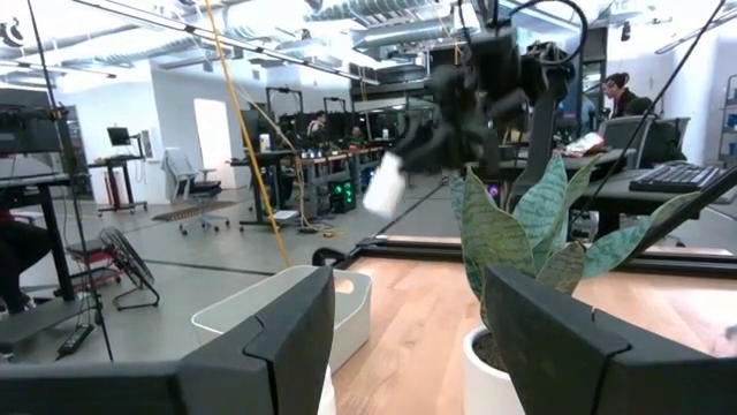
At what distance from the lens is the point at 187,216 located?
5.160 meters

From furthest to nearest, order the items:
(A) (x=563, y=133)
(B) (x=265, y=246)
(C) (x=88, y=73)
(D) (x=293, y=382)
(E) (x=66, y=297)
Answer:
1. (C) (x=88, y=73)
2. (B) (x=265, y=246)
3. (E) (x=66, y=297)
4. (A) (x=563, y=133)
5. (D) (x=293, y=382)

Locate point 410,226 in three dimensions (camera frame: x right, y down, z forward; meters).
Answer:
(0.429, 0.165, 4.098)

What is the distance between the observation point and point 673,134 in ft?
8.599

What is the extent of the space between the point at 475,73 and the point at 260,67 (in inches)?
235.93

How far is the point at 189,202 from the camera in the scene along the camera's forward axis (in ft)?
16.894

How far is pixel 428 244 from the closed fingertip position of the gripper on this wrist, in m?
0.744

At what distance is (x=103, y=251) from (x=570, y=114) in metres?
3.219

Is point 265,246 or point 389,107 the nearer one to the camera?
point 265,246

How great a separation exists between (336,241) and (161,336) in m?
1.942

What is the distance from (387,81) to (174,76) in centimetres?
326.8

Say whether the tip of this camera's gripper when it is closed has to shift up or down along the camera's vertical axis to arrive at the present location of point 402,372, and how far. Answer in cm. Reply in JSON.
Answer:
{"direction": "down", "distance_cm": 16.4}

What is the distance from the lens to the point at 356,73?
19.425ft

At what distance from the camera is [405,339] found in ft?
1.606

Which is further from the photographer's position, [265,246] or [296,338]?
[265,246]

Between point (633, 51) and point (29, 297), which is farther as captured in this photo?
point (633, 51)

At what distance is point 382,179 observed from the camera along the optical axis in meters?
0.465

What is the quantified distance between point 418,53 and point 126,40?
4.232 meters

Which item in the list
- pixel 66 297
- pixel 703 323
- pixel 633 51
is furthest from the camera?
pixel 633 51

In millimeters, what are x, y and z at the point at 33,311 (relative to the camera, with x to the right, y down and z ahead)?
(-2177, 647, 2380)

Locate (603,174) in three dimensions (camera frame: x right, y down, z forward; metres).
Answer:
(0.774, -0.122, 1.230)

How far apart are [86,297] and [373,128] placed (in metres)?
4.253

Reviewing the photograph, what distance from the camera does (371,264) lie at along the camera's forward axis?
0.779 metres

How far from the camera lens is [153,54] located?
208.77 inches

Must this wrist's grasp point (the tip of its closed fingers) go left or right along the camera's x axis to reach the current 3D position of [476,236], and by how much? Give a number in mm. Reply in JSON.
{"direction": "right", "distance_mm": 66}

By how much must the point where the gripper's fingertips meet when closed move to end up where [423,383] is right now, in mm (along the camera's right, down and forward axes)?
(46, 166, 292)

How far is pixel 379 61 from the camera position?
19.329 feet
